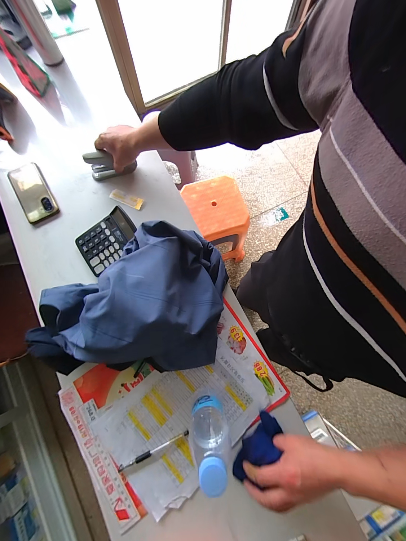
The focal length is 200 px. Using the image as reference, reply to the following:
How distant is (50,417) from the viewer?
1092 millimetres

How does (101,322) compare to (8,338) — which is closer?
(101,322)

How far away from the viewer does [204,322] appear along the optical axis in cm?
36.8

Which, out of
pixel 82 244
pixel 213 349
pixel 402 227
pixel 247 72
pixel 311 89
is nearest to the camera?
pixel 402 227

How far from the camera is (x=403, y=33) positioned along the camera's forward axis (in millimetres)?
129

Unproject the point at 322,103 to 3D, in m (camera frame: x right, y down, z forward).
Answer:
(0.111, -0.156, 0.187)

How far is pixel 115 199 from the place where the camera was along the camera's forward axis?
52.3 centimetres

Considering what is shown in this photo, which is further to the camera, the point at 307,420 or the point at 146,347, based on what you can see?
the point at 307,420

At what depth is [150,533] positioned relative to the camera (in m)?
0.37

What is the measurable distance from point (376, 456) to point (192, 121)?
60.7 cm

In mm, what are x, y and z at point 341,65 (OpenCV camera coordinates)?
(112, -166, 162)

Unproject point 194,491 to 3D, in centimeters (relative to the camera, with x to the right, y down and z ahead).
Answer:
(-1.6, 42.8, 38.8)

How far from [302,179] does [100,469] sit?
1.80 m

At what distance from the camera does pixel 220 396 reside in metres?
0.43

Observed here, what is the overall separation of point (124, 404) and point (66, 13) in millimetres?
1142

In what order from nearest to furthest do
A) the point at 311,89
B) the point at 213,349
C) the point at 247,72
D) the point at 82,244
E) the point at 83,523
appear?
the point at 311,89, the point at 247,72, the point at 213,349, the point at 82,244, the point at 83,523

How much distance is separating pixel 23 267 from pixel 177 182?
1212mm

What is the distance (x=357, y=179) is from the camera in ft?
0.55

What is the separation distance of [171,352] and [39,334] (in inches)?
10.46

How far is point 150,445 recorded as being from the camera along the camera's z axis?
40.2 centimetres

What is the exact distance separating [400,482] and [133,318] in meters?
0.42

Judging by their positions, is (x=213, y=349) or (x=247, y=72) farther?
(x=213, y=349)

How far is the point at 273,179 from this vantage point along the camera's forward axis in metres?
1.50
